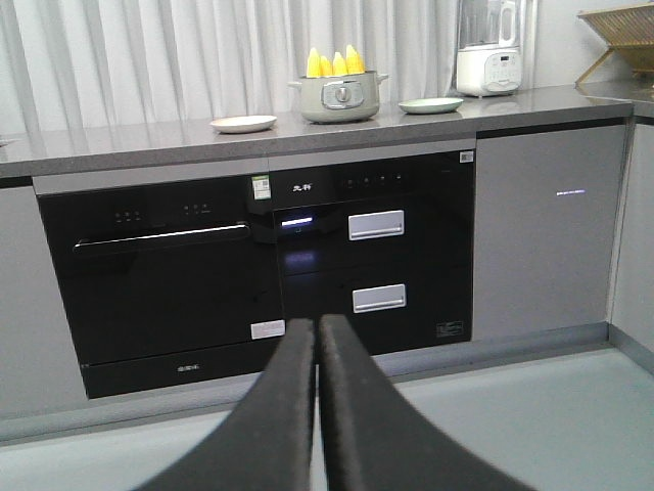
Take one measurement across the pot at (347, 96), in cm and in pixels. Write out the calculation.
Real size ≈ 22.8 cm
Edge pixels: (300, 101), (378, 94)
Apparent size = √((378 - 300)² + (101 - 94)²) = 78 px
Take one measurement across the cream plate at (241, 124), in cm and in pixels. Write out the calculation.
Real size ≈ 18.6 cm
Edge pixels: (211, 124), (272, 124)
Apparent size = 272 - 211 = 61 px
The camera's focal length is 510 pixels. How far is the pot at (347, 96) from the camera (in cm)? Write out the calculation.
Depth = focal length × real size / apparent size = 510 × 22.8 / 78 = 149.1 cm
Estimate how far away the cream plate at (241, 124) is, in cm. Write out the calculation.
Depth = focal length × real size / apparent size = 510 × 18.6 / 61 = 155.5 cm
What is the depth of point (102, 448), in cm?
144.0
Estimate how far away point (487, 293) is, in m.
1.578
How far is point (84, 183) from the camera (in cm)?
128.5
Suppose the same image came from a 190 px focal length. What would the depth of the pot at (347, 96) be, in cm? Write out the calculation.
Depth = focal length × real size / apparent size = 190 × 22.8 / 78 = 55.5 cm
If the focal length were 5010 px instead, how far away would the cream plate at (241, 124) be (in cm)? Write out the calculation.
Depth = focal length × real size / apparent size = 5010 × 18.6 / 61 = 1527.6 cm
